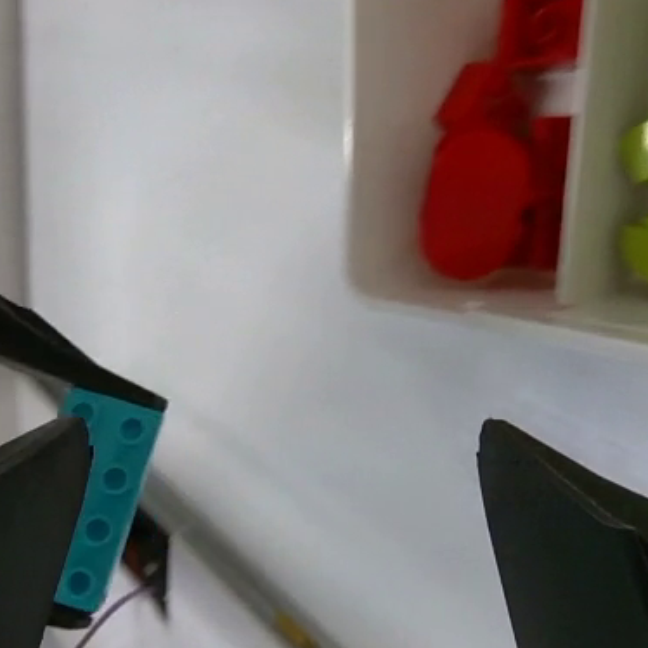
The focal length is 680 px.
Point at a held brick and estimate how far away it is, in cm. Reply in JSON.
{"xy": [104, 496], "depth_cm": 21.1}
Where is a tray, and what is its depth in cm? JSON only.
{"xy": [572, 305], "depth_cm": 25.5}
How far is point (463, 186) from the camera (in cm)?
27.7
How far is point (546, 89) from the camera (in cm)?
30.8
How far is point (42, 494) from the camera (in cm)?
12.3
